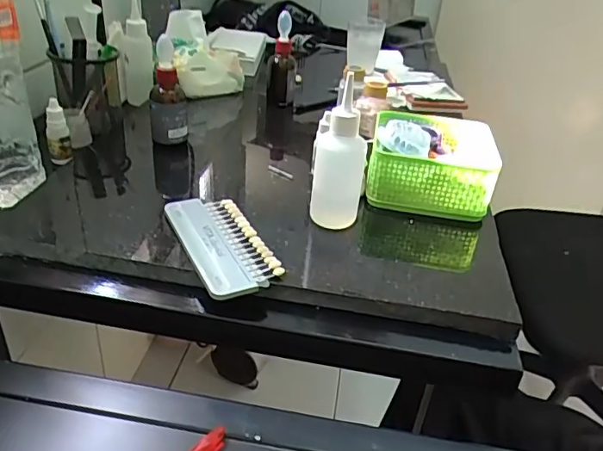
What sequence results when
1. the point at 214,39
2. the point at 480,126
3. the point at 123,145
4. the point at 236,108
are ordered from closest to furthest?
the point at 480,126 < the point at 123,145 < the point at 236,108 < the point at 214,39

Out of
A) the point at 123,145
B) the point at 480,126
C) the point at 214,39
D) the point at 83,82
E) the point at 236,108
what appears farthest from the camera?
the point at 214,39

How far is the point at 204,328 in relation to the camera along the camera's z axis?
0.441 meters

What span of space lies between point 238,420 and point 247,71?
2.255 ft

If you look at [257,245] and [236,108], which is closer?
[257,245]

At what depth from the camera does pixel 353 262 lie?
0.489 meters

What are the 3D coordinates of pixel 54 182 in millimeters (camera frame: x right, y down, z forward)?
(-300, -53, 640)

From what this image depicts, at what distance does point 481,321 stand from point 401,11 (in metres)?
1.405

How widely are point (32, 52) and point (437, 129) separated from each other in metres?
0.558

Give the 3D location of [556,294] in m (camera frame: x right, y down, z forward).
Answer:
(0.573, 0.156, 1.187)

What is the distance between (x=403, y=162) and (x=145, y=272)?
27.6 cm

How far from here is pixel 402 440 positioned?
407 millimetres

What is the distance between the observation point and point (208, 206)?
0.542 meters

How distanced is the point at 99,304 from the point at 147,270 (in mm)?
48

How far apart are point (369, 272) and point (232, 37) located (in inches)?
33.59

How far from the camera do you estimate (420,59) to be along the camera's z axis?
1.306 meters

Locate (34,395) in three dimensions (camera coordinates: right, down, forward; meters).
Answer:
(-0.209, 0.133, 0.412)

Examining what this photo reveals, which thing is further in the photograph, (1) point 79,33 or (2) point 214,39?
(2) point 214,39

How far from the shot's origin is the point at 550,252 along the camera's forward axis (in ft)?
3.967

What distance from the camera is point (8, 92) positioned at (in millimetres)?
531

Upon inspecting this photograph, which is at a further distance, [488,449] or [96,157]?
[96,157]

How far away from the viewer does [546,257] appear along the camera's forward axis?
1.206 m

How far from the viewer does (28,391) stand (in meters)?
0.416
